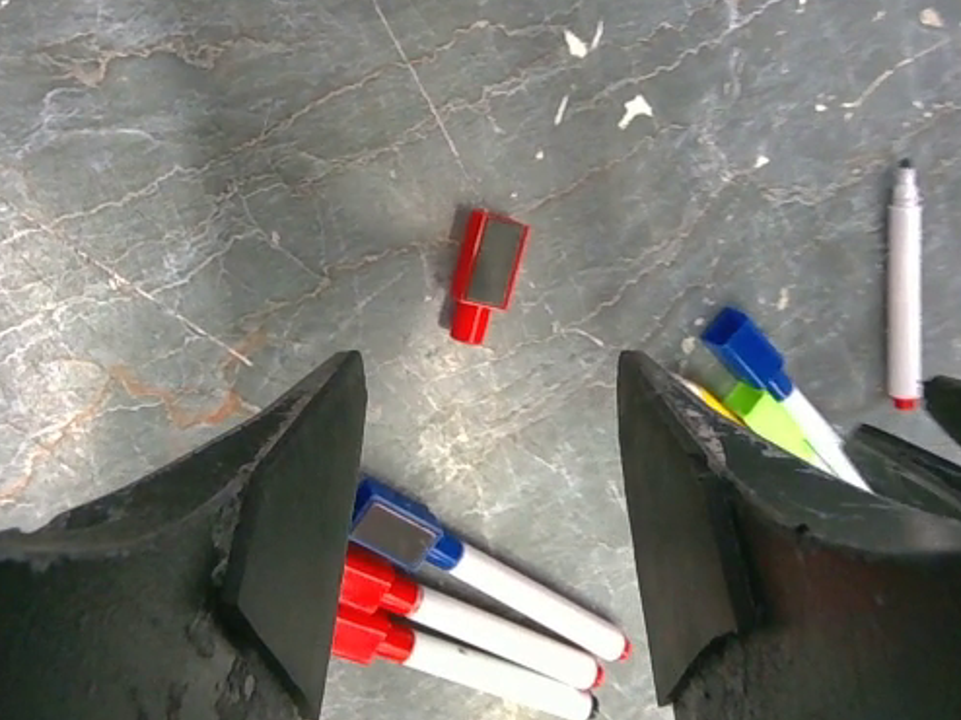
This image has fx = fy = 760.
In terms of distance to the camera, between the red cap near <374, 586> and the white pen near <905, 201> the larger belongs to the white pen.
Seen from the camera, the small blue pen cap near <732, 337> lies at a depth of 22 centimetres.
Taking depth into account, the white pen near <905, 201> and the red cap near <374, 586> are 20 centimetres apart.
